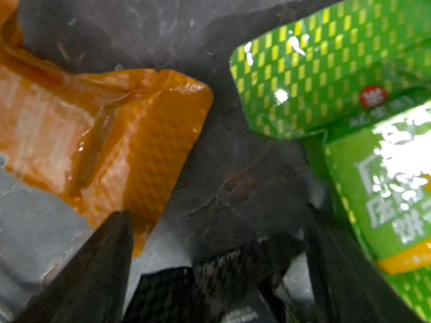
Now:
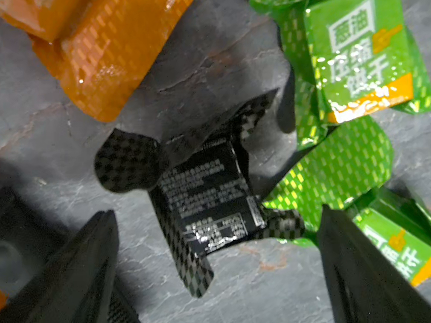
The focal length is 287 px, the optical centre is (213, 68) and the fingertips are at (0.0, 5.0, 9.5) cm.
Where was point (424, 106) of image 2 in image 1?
out of view
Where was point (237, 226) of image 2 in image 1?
out of view
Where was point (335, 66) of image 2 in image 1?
[374, 208]
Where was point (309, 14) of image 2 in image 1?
[329, 152]
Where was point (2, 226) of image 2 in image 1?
out of view
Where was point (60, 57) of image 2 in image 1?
[81, 200]
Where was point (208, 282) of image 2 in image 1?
out of view
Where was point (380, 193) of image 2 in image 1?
out of view
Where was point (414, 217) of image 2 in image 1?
out of view
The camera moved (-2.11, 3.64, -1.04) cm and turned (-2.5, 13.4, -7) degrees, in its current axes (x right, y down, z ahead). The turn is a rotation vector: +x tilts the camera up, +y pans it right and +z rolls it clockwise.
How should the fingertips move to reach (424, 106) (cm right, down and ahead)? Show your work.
In image 1: out of view, so can't triangulate
Estimated depth ≈ 10.9 cm
Right of the camera = (x - centre x) × depth / focal length = (424 - 213) × 10.9 / 287 = 8.0 cm
Down from the camera = (y - centre y) × depth / focal length = (106 - 68) × 10.9 / 287 = 1.4 cm
From the fingertips = (right, down, depth) - fingertips = (8.0, 1.4, 10.9) - (0.0, 5.0, 9.5) = (8.0, -3.6, 1.4) cm
Between the fingers? no
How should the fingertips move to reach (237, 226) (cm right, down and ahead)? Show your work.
In image 1: out of view, so can't triangulate
Estimated depth ≈ 10.5 cm
Right of the camera ≈ 0.9 cm
Down from the camera ≈ 5.4 cm
From the fingertips = (right, down, depth) - fingertips = (0.9, 5.4, 10.5) - (0.0, 5.0, 9.5) = (0.9, 0.4, 1.0) cm
Between the fingers? maybe
